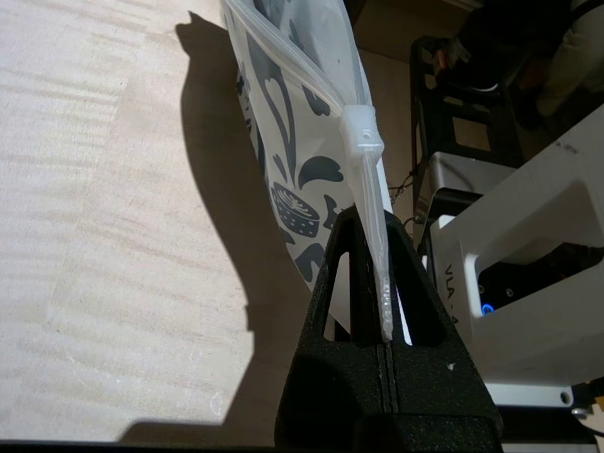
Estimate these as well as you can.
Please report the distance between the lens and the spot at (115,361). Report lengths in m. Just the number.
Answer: 0.167
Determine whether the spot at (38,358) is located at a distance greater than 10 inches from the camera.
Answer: nope
